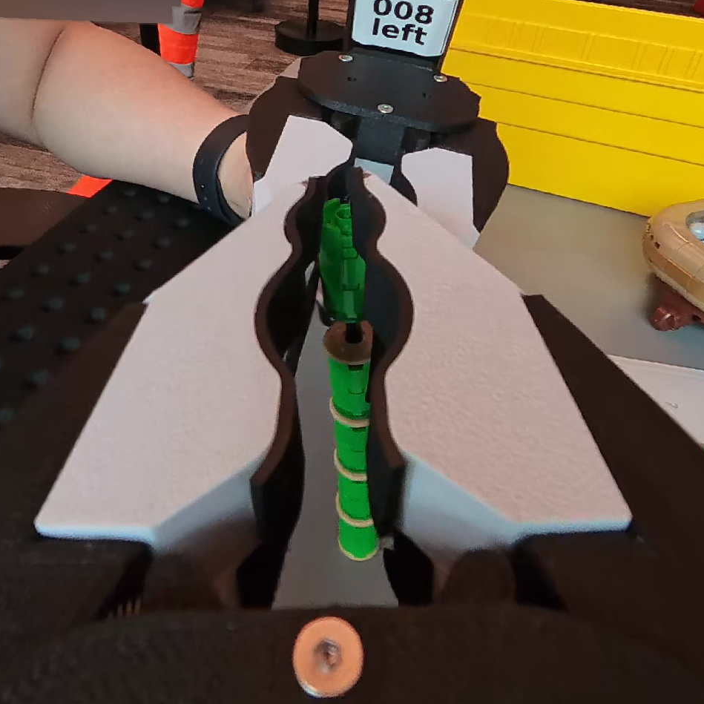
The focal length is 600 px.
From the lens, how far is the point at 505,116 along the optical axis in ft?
1.352

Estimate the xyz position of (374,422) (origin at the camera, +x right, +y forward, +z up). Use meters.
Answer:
(0.003, 0.079, -0.008)

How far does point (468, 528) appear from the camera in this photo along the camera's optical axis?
0.233 ft

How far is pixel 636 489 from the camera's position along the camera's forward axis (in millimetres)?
73

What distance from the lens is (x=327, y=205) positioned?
145 mm

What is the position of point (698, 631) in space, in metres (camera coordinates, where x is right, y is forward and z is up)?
(0.032, 0.062, -0.025)

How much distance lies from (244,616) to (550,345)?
0.181ft

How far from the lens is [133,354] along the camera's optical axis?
0.286 feet

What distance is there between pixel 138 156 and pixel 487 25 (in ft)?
1.281

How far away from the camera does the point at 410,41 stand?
0.749 feet

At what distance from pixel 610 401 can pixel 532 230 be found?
0.355 m

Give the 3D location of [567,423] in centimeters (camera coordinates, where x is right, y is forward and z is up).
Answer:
(2.7, 7.9, -0.8)

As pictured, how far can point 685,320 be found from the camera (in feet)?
1.103

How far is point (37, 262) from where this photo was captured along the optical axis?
1.020 feet

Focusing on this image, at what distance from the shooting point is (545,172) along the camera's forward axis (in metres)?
0.435
